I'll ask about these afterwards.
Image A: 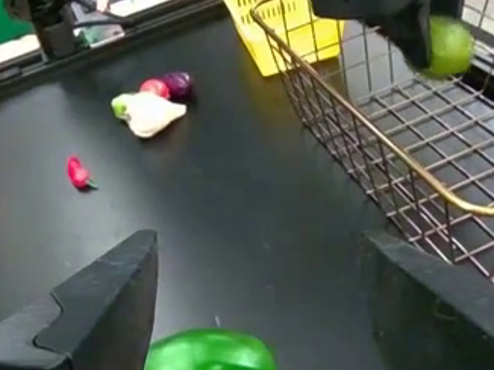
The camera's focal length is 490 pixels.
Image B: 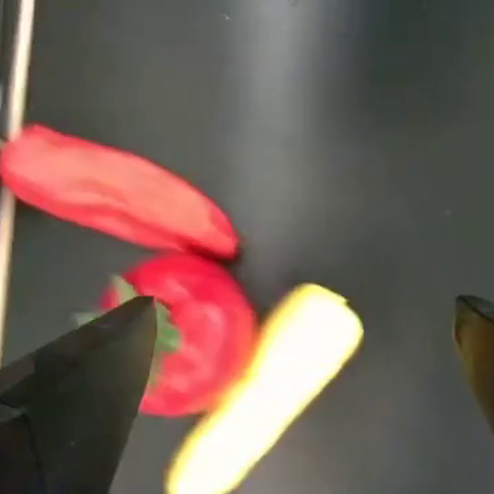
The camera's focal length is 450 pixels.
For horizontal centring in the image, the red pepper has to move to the right.
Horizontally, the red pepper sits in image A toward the left.
